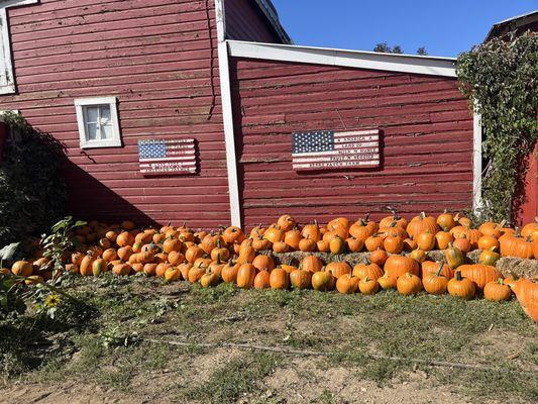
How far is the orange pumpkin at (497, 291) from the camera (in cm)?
434.8
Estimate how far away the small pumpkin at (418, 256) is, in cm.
513.7
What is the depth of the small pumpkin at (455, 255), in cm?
493.0
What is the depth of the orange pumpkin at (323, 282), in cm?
503.5
